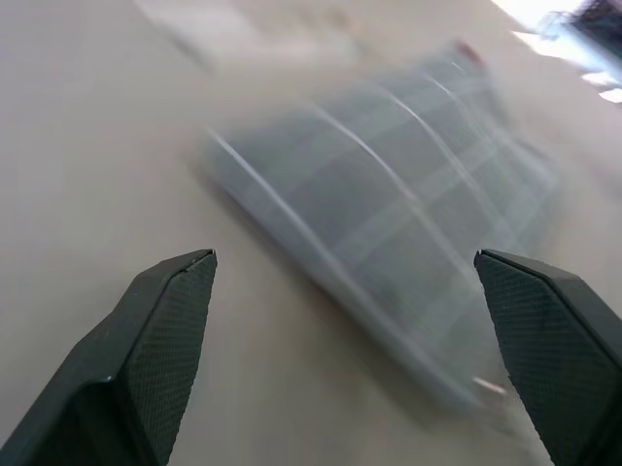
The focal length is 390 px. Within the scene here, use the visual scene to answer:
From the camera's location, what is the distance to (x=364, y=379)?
11.6 cm

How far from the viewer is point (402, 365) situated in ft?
0.401

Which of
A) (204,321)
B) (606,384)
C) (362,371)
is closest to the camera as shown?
(606,384)

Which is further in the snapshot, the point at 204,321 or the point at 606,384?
the point at 204,321

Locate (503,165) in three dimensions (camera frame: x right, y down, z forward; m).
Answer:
(0.116, -0.043, 0.233)

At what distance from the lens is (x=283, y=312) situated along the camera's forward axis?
0.115m

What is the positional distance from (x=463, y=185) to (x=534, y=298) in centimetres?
12.5

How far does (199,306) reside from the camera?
8.6 cm

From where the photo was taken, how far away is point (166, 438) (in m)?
0.068

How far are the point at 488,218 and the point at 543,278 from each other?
120mm

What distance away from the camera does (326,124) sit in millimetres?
164

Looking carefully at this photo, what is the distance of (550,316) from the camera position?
7.0 cm

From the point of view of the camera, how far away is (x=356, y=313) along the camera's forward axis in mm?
125

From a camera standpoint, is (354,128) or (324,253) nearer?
(324,253)

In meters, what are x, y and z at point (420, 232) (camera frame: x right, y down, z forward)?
(0.042, -0.002, 0.152)

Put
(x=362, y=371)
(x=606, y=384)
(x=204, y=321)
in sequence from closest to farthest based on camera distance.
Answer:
(x=606, y=384)
(x=204, y=321)
(x=362, y=371)

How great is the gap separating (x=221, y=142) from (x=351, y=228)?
0.057m

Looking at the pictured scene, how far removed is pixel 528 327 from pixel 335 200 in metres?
0.078

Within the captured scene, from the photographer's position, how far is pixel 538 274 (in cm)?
7.6

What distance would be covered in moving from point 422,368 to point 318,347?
3.7 centimetres

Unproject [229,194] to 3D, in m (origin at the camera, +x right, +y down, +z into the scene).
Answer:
(-0.028, -0.014, 0.131)

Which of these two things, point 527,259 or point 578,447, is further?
point 527,259

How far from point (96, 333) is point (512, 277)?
8.3cm
